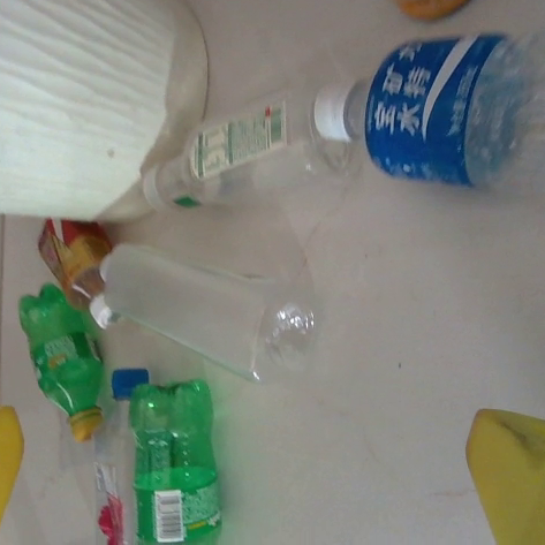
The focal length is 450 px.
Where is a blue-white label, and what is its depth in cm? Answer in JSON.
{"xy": [423, 84], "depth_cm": 18.5}
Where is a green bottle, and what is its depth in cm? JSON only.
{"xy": [62, 332], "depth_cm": 44.3}
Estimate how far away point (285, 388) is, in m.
0.30
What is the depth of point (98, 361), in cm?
44.4
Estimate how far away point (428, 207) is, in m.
0.24
